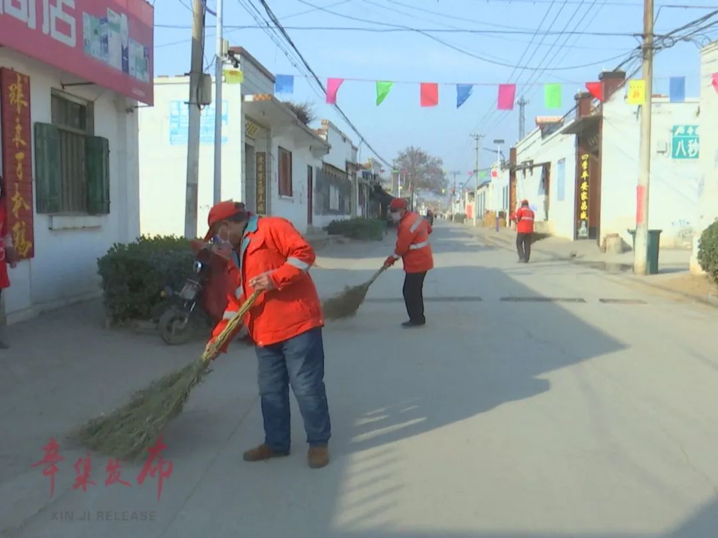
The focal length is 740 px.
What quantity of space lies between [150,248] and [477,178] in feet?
227

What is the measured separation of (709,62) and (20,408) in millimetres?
14281

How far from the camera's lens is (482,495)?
417 centimetres

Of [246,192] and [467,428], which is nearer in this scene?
[467,428]

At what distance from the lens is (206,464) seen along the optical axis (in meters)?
4.68

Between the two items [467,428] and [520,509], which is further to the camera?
[467,428]

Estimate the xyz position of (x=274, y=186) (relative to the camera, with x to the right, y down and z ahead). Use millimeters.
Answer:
(-2625, -2564, 22859)

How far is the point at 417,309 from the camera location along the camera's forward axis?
31.8 ft

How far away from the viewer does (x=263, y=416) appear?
4.77 m

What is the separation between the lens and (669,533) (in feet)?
12.1

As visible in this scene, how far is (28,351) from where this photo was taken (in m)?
7.48

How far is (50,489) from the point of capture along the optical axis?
14.0 feet

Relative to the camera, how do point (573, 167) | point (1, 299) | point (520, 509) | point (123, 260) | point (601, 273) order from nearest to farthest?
1. point (520, 509)
2. point (1, 299)
3. point (123, 260)
4. point (601, 273)
5. point (573, 167)

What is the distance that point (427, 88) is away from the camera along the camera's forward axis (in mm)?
17922

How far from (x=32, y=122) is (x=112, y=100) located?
2360 mm

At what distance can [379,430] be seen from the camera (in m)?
5.38

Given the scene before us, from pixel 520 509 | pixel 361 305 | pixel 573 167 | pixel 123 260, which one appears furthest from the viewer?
pixel 573 167

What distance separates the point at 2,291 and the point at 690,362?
7.05 m

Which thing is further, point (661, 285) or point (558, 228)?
point (558, 228)

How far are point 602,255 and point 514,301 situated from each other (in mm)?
11732

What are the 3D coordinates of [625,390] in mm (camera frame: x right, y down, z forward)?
(2328, 1064, 6438)

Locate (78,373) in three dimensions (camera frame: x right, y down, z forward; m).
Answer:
(-2.60, 0.97, 6.86)

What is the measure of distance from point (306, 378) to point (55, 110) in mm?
6962
